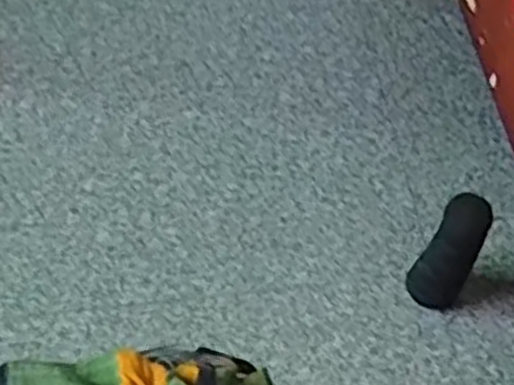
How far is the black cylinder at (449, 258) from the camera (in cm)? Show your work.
Edge pixels: (480, 195), (422, 306)
Physical size ~ 14.0 cm
Apparent size = sqrt((480 - 422)**2 + (306 - 195)**2) = 125 px
Focal length ~ 790 px
Depth = focal length * physical size / apparent size = 790 * 14.0 / 125 = 88.5 cm
